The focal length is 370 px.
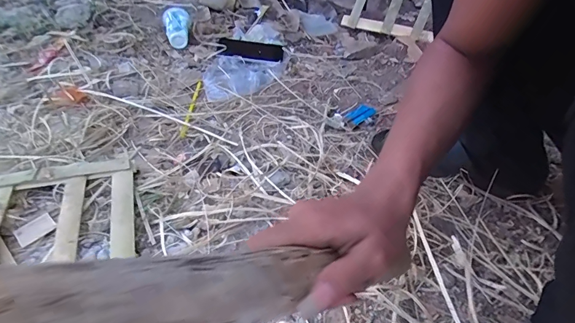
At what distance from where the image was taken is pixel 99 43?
86.9cm

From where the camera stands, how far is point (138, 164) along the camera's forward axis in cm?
57.0

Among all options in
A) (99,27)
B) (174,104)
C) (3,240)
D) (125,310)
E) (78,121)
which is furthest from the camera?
(99,27)

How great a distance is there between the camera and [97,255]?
450 millimetres

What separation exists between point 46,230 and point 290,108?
45.6cm

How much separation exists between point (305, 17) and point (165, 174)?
0.765m

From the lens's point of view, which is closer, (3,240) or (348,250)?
(348,250)

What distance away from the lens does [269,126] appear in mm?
677

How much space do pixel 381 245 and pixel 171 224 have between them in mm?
325

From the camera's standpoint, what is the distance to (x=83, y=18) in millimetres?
974

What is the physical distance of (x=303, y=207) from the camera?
0.269 meters

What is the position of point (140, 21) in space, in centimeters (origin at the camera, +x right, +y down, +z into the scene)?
(-40.2, -38.5, 100.8)

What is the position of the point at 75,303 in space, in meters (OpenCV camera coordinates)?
(-0.067, 0.045, 0.116)

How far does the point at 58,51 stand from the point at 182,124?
40.7cm

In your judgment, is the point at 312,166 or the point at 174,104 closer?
the point at 312,166

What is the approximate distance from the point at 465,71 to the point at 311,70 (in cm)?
51.6

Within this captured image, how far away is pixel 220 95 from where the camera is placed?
73.7cm

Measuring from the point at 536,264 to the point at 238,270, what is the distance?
48.0 centimetres

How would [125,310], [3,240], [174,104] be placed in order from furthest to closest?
[174,104] → [3,240] → [125,310]

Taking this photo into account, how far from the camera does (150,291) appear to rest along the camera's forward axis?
0.448ft

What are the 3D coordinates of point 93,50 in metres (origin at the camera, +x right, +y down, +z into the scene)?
(-0.449, -0.256, 0.848)

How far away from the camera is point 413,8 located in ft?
3.806

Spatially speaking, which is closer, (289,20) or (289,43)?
(289,43)
